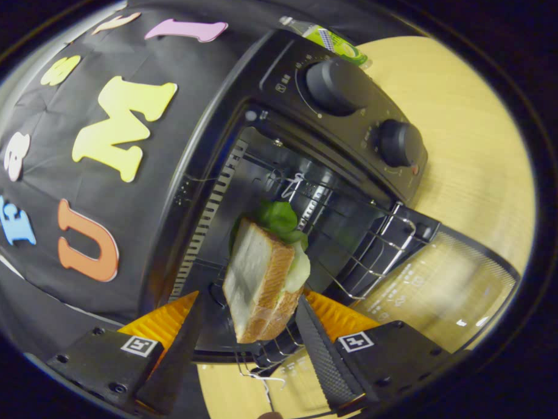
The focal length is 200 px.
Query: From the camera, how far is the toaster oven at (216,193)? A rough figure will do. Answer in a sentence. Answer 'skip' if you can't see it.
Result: From the lens, the toaster oven at (216,193) is about 9 centimetres away.
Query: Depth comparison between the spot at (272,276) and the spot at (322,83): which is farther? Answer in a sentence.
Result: Between the spot at (272,276) and the spot at (322,83), the one lying at greater depth is the spot at (272,276).
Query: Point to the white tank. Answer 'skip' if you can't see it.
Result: skip
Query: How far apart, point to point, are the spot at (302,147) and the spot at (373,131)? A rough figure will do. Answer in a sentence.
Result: distance from the spot at (302,147) to the spot at (373,131) is roughly 5 centimetres
